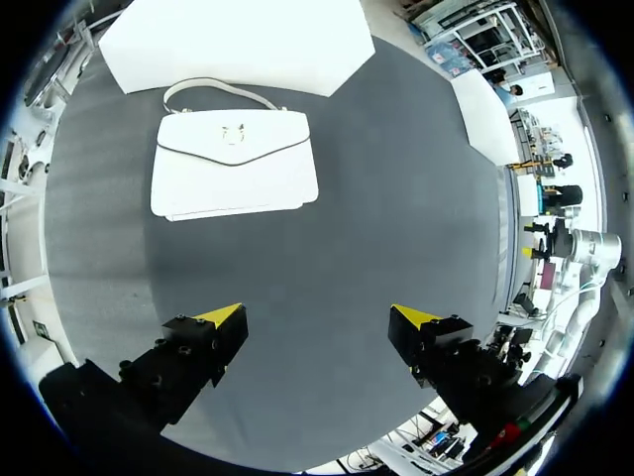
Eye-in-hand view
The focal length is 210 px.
How far back from the lens is the handbag at 235,164?
Answer: About 0.210m.
In this picture, how far from the camera is point 246,254?
Answer: About 0.282m.
Is point 442,97 less than 0.3m away from where the picture was taken?
Answer: No.
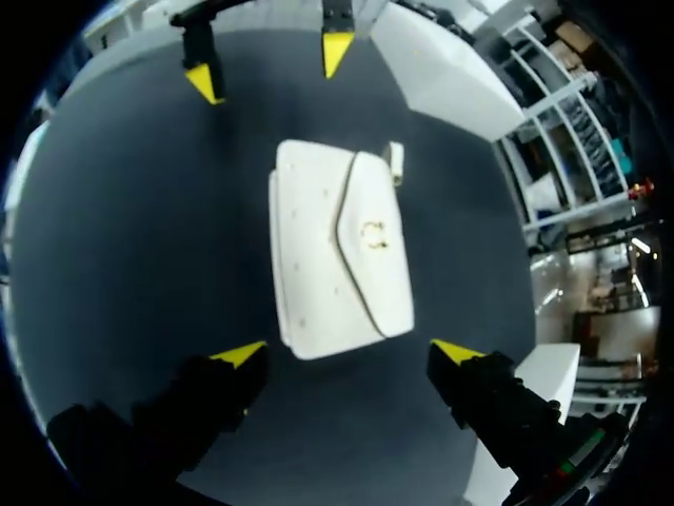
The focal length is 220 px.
How far back from the lens is point 383,128?
Answer: About 0.321m.
In this picture, how far from the camera is the small gold clasp at 371,235?
Answer: About 0.208m.
Is point 286,112 less than 0.1m away from where the picture was taken?
Answer: No.
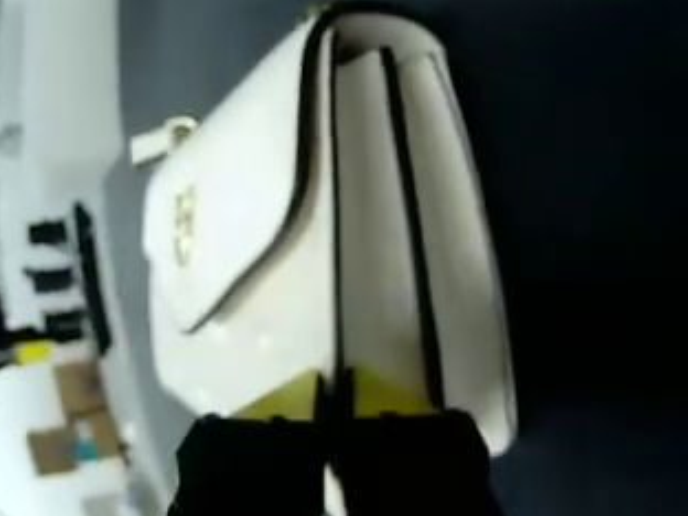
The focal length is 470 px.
How far back from the lens is point 27,199?
Answer: About 2.003m.
In this picture, how far from the camera is point 320,36?
Answer: About 0.120m.
Is point 168,89 less than 0.18m away from where the picture was taken?
Answer: No.
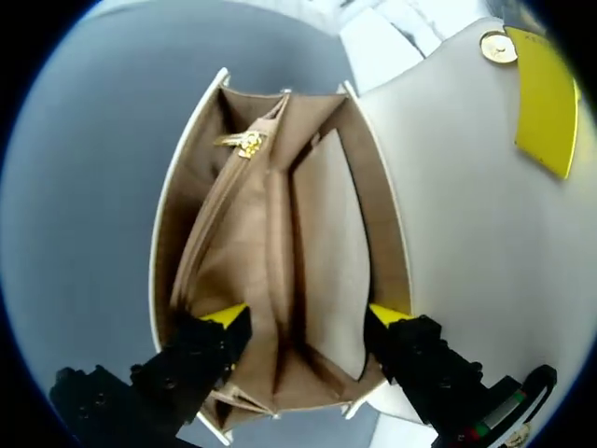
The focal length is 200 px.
How far back from the lens is point 369,86?
Answer: About 0.304m.
In this picture, how far from the camera is point 149,228?
Answer: About 0.132m.
Is point 154,221 less than 0.09m away from where the picture was taken?
Answer: No.
